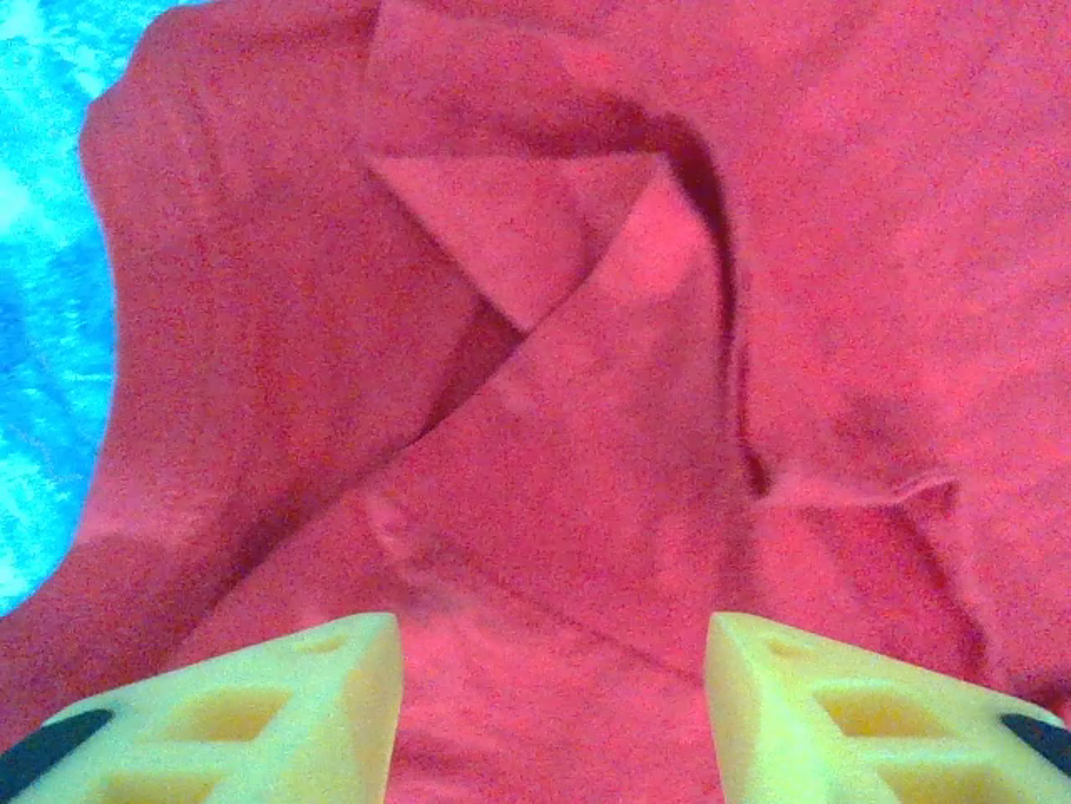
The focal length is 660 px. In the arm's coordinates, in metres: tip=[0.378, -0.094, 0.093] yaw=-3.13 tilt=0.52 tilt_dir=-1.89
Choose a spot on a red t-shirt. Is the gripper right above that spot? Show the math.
Red t-shirt: pixel (703, 335)
Where the gripper would land: (499, 554)
Error right in the image: about 0.055 m
Error up in the image: about 0.056 m
Image right, in the arm's axes = (cos(yaw), sin(yaw)) = (cos(-3.13), sin(-3.13)) = (-1.000, -0.012)
Image up, in the arm's axes = (-sin(yaw), cos(yaw)) = (0.012, -1.000)
Move = error right * image right + error up * image up = 0.055 * (-1.000, -0.012) + 0.056 * (0.012, -1.000) = (-0.054, -0.057) m
Target = tip + move = (0.378, -0.094) + (-0.054, -0.057) = (0.324, -0.151) m
Distance to move = sqrt((-0.054)^2 + (-0.057)^2) = 0.079 m
Lined up (within 0.02 m)? 0.079 >= 0.02, so no
